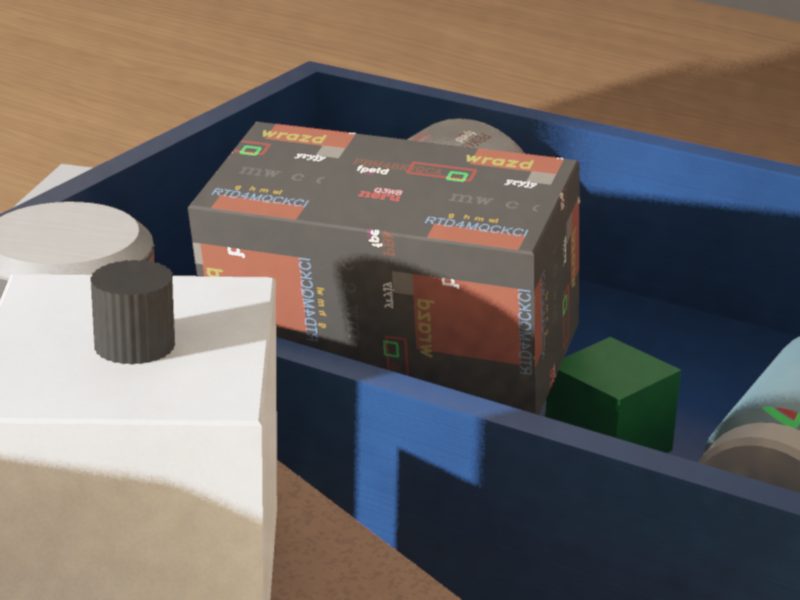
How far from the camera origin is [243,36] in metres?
1.133

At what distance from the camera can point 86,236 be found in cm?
53.0

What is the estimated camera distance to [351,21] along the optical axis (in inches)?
45.94

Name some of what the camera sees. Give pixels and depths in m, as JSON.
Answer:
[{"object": "cube", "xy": [617, 394], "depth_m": 0.647}]

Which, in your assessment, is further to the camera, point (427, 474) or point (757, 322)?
point (757, 322)

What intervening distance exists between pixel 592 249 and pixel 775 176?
3.76 inches

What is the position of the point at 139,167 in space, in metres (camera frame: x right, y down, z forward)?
(-0.108, -0.055, 0.742)

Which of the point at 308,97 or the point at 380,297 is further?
the point at 308,97

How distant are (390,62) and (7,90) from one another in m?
0.230

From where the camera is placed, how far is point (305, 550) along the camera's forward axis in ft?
1.571

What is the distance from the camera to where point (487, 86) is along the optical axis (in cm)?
106.0

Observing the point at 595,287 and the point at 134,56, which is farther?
the point at 134,56

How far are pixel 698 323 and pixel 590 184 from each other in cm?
7.8

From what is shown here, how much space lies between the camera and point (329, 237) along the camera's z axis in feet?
2.033

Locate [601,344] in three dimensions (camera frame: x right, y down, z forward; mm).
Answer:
(76, 17, 681)

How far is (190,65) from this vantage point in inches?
42.54

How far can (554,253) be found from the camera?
2.056 ft

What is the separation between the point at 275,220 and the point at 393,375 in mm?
78
